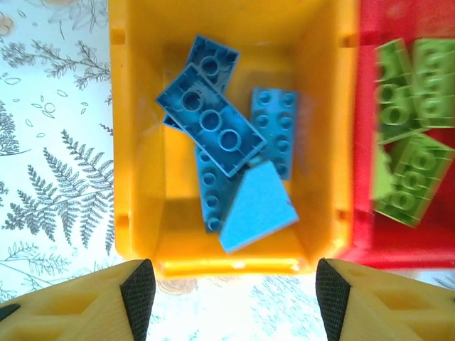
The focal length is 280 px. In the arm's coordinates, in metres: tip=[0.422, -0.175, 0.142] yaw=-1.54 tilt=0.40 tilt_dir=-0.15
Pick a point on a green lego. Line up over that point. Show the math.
Green lego: at (421, 159)
Where the gripper would land: (225, 222)
Error right in the image ≈ 0.145 m
Error up in the image ≈ 0.034 m
Image right, in the arm's axes = (cos(yaw), sin(yaw)) = (cos(-1.54), sin(-1.54)) = (0.031, -1.000)
Image up, in the arm's axes = (-sin(yaw), cos(yaw)) = (1.000, 0.031)
Move = error right · image right + error up · image up = 0.145 · (0.031, -1.000) + 0.034 · (1.000, 0.031) = (0.038, -0.144) m
Target = tip + move = (0.422, -0.175) + (0.038, -0.144) = (0.460, -0.319) m
Distance to move = √(0.038² + (-0.144)²) = 0.149 m
Already lined up (within 0.02 m)? 0.149 ≥ 0.02, so no
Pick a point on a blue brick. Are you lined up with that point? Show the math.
Blue brick: at (193, 103)
Where the gripper would land: (225, 222)
Error right in the image ≈ -0.018 m
Error up in the image ≈ 0.071 m
Image right, in the arm's axes = (cos(yaw), sin(yaw)) = (cos(-1.54), sin(-1.54)) = (0.031, -1.000)
Image up, in the arm's axes = (-sin(yaw), cos(yaw)) = (1.000, 0.031)
Move = error right · image right + error up · image up = -0.018 · (0.031, -1.000) + 0.071 · (1.000, 0.031) = (0.070, 0.020) m
Target = tip + move = (0.422, -0.175) + (0.070, 0.020) = (0.492, -0.155) m
Distance to move = √(0.070² + 0.020²) = 0.073 m
Lined up (within 0.02 m)? 0.073 ≥ 0.02, so no
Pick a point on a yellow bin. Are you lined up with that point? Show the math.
Yellow bin: at (296, 44)
Where the gripper would land: (225, 222)
Error right in the image ≈ 0.055 m
Error up in the image ≈ 0.117 m
Image right, in the arm's axes = (cos(yaw), sin(yaw)) = (cos(-1.54), sin(-1.54)) = (0.031, -1.000)
Image up, in the arm's axes = (-sin(yaw), cos(yaw)) = (1.000, 0.031)
Move = error right · image right + error up · image up = 0.055 · (0.031, -1.000) + 0.117 · (1.000, 0.031) = (0.119, -0.051) m
Target = tip + move = (0.422, -0.175) + (0.119, -0.051) = (0.541, -0.226) m
Distance to move = √(0.119² + (-0.051)²) = 0.129 m
Lined up (within 0.02 m)? 0.129 ≥ 0.02, so no
